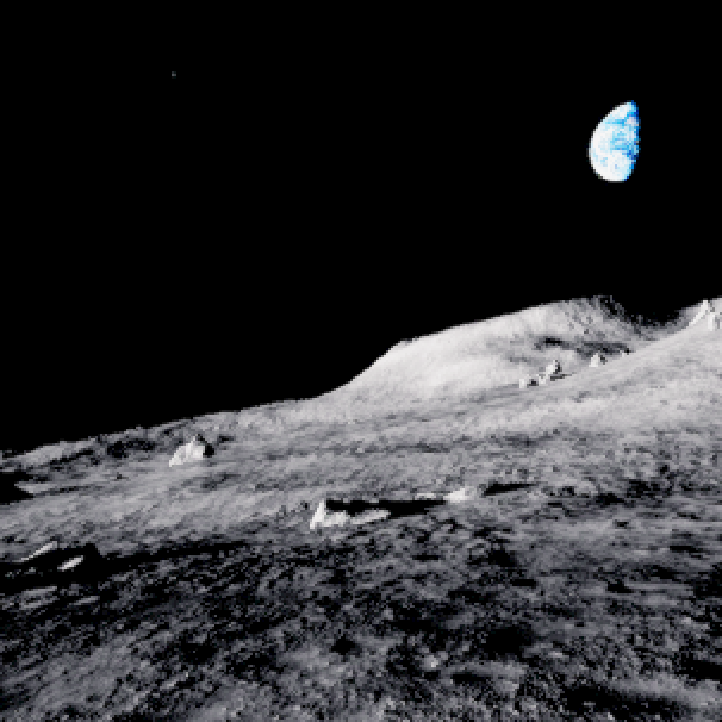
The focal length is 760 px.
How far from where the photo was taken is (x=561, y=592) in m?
10.8

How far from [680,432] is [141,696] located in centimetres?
4320

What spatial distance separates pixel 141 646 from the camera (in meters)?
10.2

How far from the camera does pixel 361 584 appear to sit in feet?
45.3

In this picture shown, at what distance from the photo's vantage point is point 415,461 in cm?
5896

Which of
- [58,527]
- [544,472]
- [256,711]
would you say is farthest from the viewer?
[58,527]

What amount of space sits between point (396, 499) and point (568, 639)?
32505mm

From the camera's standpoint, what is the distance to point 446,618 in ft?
32.2

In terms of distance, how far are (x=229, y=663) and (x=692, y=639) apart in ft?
16.3

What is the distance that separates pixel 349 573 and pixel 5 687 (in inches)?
323

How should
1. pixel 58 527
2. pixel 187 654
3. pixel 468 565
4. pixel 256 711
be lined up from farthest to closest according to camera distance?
pixel 58 527 > pixel 468 565 > pixel 187 654 > pixel 256 711

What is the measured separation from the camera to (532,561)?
14.4 metres

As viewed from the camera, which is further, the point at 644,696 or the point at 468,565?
the point at 468,565

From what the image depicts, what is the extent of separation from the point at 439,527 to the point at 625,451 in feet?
67.5

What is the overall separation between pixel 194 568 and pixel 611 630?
49.8ft

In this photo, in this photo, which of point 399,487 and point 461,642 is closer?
point 461,642

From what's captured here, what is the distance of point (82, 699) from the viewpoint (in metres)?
7.74

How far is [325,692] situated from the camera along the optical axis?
23.0 ft

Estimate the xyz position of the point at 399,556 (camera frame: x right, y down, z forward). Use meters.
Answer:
(0.85, 4.78, 17.83)

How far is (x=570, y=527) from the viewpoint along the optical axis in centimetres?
1996

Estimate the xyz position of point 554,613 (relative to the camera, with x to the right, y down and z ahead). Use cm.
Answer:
(235, 320, 937)

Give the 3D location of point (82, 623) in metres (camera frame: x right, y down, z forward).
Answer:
(-5.11, 4.86, 13.03)
